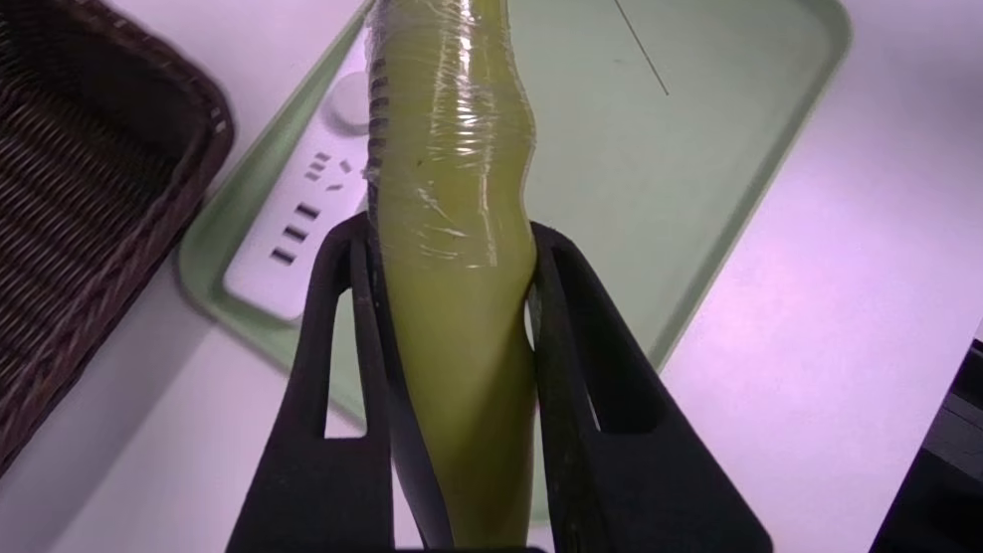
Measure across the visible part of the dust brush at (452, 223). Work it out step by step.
Physical size ≈ 2.5 cm
Endpoints: (375, 224), (530, 223)
Apparent size = √((530 - 375)² + (224 - 223)²) = 155 px
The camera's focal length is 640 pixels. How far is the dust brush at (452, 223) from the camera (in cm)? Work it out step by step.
Distance from the camera = focal length × physical size / apparent size = 640 × 2.5 / 155 = 10.3 cm
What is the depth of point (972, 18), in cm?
40.4
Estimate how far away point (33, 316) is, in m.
0.370
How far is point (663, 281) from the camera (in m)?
0.371
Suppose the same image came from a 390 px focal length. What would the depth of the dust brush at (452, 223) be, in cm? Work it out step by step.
Distance from the camera = focal length × physical size / apparent size = 390 × 2.5 / 155 = 6.3 cm
